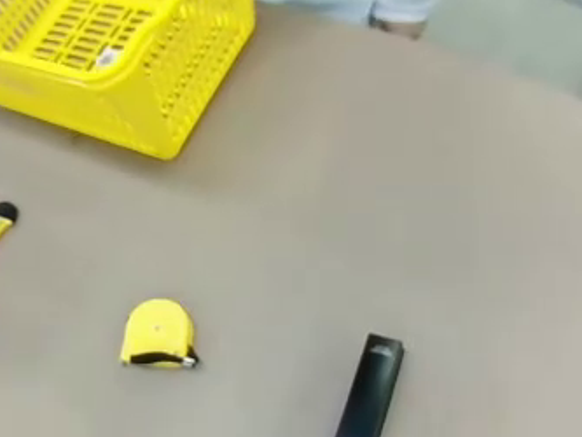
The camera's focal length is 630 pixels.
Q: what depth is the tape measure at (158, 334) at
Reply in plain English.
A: It's about 52.7 cm away.
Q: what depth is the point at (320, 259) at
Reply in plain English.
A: It's about 56.0 cm away.
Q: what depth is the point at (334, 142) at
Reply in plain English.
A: It's about 60.8 cm away.
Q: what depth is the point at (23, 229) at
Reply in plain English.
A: It's about 62.3 cm away.
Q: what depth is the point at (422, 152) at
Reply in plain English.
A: It's about 59.0 cm away.
